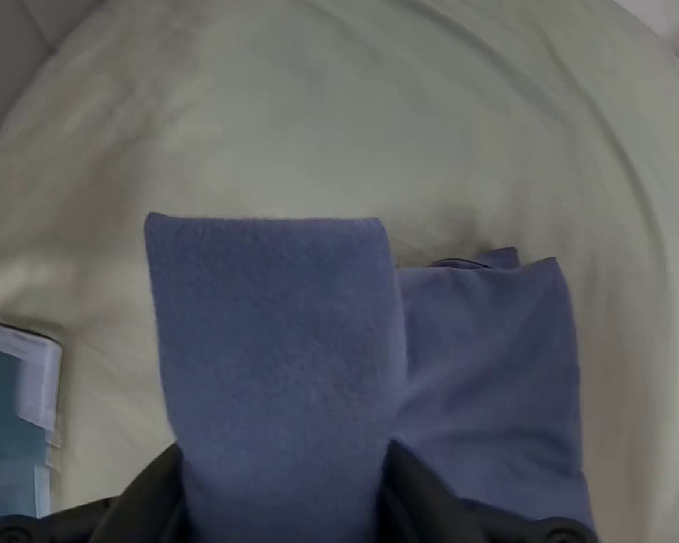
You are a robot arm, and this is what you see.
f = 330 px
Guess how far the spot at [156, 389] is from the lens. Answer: 14.8 cm.
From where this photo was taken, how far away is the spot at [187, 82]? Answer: 21.4 cm.
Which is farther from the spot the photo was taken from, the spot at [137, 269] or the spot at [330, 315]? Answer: The spot at [137, 269].
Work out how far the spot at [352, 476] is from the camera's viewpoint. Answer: 7.1 cm.
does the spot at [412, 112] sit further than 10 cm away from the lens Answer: Yep.
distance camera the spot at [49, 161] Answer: 18.4 cm.
